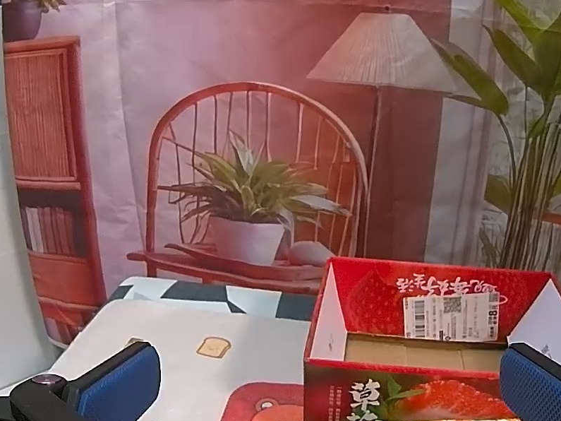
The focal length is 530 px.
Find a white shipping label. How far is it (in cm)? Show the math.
Location: (444, 318)
Edge pixels: (403, 316), (498, 316)
Span in the image = 498 - 403 = 95 px
Real span ≈ 13.1 cm
Distance from the camera = focal length * real span / span in the image = 530 * 13.1 / 95 = 73.1 cm
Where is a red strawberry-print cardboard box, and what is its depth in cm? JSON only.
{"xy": [417, 375], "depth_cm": 46.7}
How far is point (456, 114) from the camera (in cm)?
84.2
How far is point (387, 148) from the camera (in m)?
0.881
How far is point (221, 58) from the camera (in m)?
0.855
